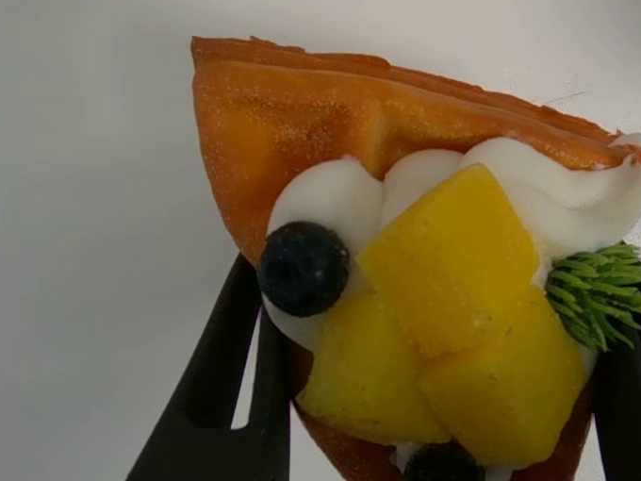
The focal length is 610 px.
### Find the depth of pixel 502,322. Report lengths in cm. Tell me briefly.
Roughly 8.5 centimetres.

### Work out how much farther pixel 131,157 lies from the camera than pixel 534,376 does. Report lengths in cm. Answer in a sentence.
It's 10.3 centimetres deeper.

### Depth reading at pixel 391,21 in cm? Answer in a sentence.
The depth is 17.4 centimetres.

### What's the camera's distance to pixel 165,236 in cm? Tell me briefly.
Somewhere near 19.1 centimetres.

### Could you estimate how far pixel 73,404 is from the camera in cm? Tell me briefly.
20.2 centimetres, roughly.

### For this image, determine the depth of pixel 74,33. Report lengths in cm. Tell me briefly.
Approximately 18.7 centimetres.

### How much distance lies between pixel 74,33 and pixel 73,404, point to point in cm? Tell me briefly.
Close to 11.3 centimetres.

